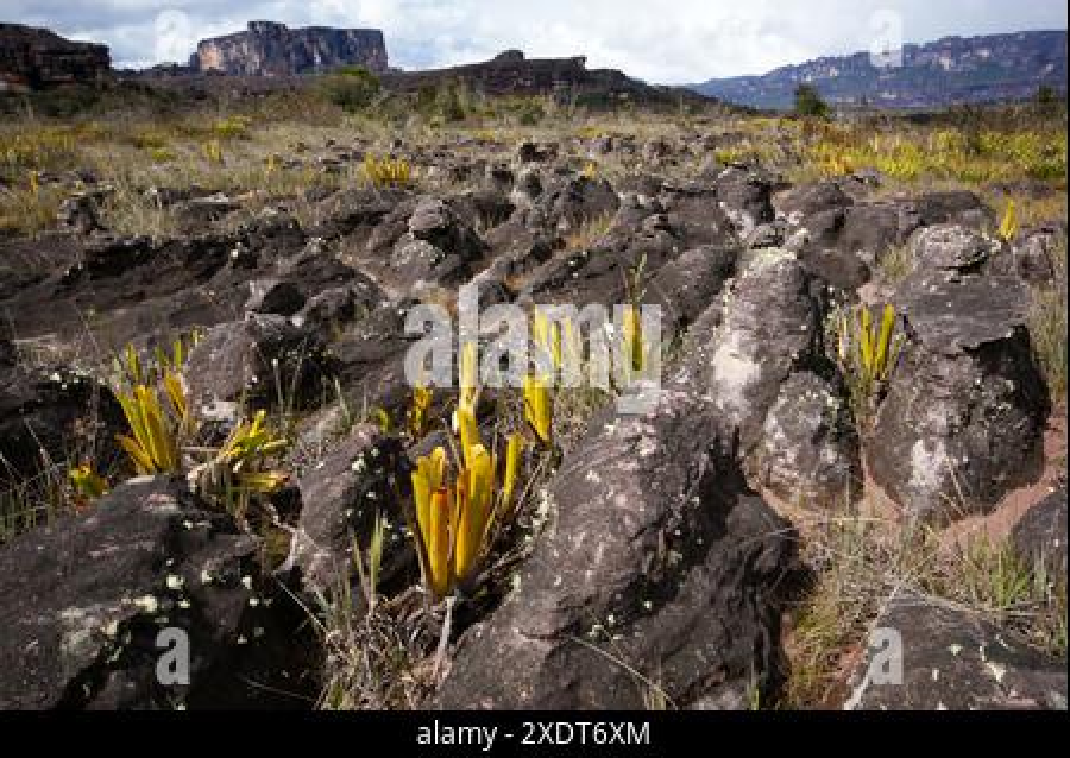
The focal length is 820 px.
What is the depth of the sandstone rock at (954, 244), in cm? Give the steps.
Edge pixels: (908, 243), (1000, 249)
Physical span ≈ 34.6 cm
Span in the image = sqrt((1000 - 908)^2 + (249 - 243)^2) = 92 px
Depth = focal length * physical span / span in the image = 820 * 34.6 / 92 = 308.4 cm
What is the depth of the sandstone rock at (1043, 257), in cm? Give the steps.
Edge pixels: (1040, 226), (1040, 283)
Physical span ≈ 32.7 cm
Span in the image = 283 - 226 = 57 px
Depth = focal length * physical span / span in the image = 820 * 32.7 / 57 = 470.4 cm
